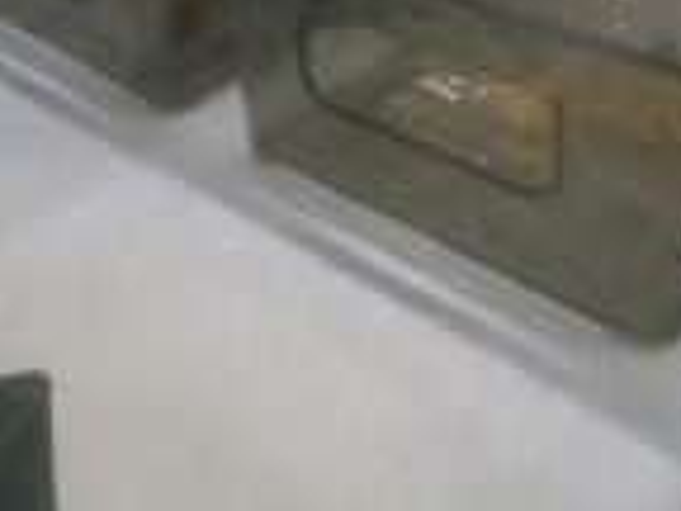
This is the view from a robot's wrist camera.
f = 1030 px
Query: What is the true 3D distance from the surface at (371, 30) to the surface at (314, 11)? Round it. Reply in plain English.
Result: About 0.02 meters apart.
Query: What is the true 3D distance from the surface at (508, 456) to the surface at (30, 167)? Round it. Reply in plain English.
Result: About 0.19 meters apart.
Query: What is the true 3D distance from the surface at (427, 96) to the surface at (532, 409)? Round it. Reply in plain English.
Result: About 0.09 meters apart.
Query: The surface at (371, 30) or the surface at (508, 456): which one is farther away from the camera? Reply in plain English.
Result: The surface at (371, 30) is the farther one.
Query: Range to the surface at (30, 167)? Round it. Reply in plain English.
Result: 0.34 meters.
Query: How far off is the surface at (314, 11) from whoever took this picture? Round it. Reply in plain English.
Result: I'd say 0.28 meters.
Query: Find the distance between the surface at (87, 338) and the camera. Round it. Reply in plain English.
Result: Estimated at 0.27 meters.
